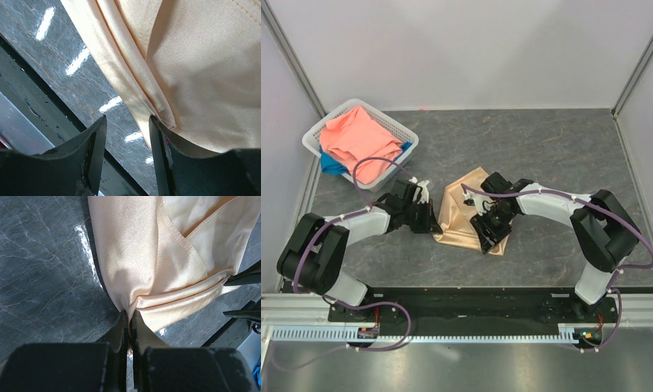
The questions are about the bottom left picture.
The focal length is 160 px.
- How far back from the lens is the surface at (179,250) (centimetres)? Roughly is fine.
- about 16 cm
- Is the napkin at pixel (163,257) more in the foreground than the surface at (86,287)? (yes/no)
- no
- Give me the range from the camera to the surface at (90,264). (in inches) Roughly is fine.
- about 5 in
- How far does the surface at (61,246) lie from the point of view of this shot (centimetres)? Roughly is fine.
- about 11 cm
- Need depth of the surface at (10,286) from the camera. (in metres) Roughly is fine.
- about 0.10 m
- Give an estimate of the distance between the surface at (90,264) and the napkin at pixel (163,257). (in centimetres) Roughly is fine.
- about 7 cm
